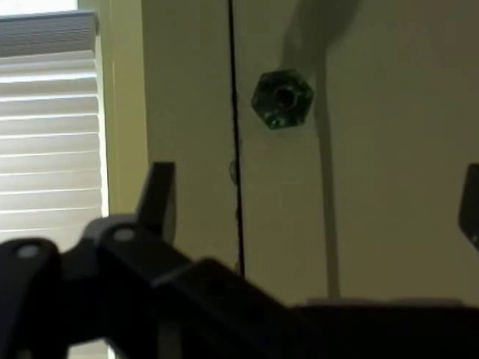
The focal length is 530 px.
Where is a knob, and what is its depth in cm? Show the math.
Location: (282, 100)
Edges: (250, 103), (313, 96)
Size in pixels = √((313 − 250)² + (103 − 96)²) = 63 px
True size ≈ 3.0 cm
Depth = focal length × true size ÷ size in pixels = 530 × 3.0 ÷ 63 = 25.2 cm
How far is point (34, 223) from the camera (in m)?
0.61
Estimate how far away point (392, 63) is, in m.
0.29
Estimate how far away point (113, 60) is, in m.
0.59
